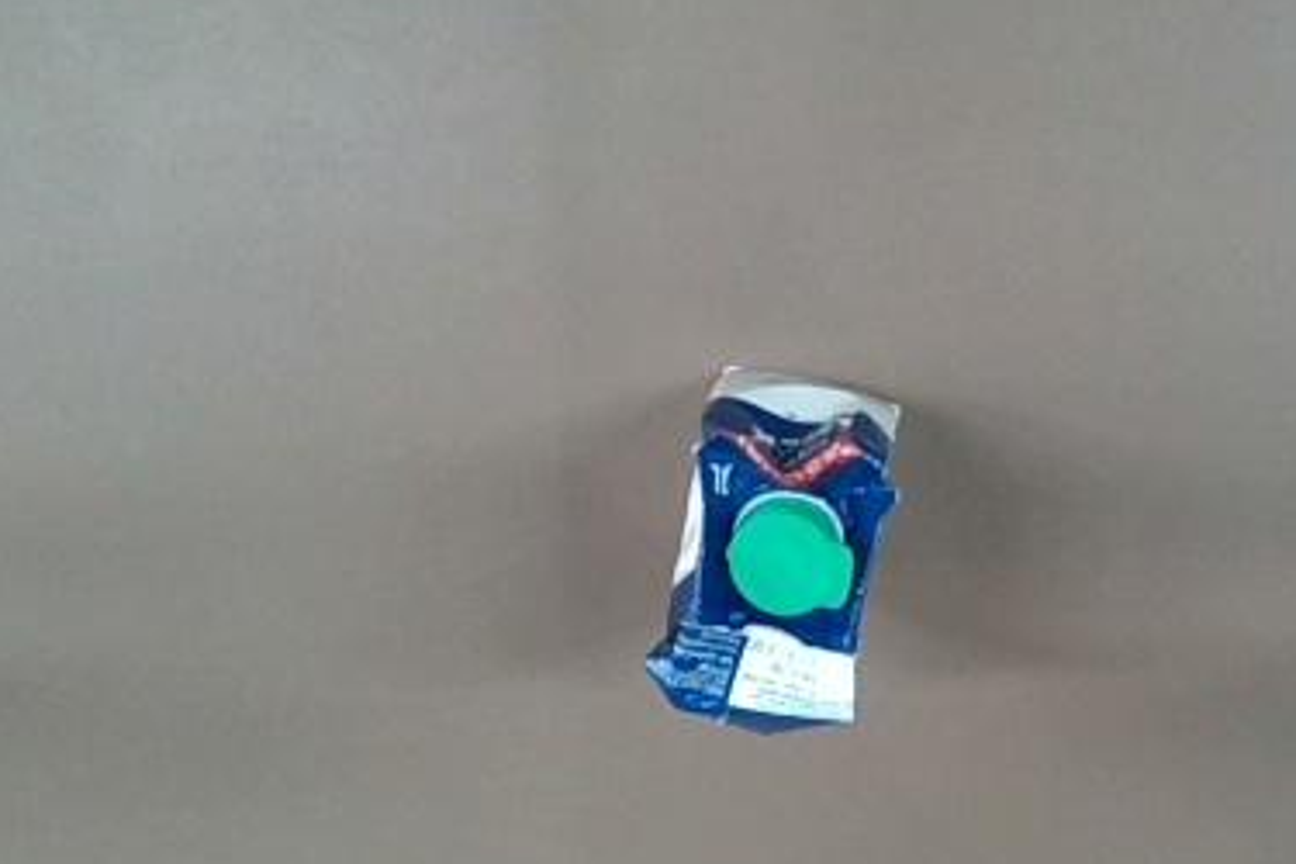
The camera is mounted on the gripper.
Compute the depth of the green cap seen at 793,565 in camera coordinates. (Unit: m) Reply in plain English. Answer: The green cap seen at 793,565 is at a depth of 0.371 meters.
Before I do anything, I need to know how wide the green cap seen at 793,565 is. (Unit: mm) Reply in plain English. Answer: The width across the green cap seen at 793,565 works out to 32 millimeters.
